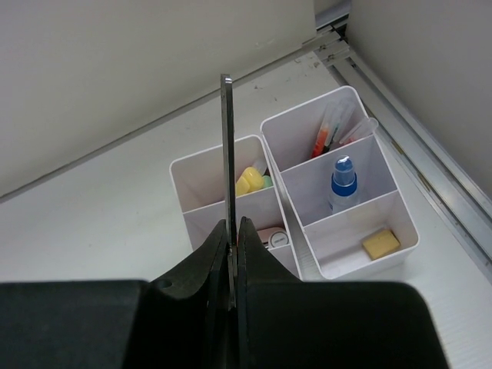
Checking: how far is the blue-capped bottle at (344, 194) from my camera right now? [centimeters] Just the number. 27.4
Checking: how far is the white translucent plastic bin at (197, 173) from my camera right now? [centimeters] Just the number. 31.4
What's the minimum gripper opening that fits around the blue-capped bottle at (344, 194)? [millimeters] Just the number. 22
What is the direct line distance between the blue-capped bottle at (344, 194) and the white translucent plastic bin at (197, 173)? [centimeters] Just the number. 14.6
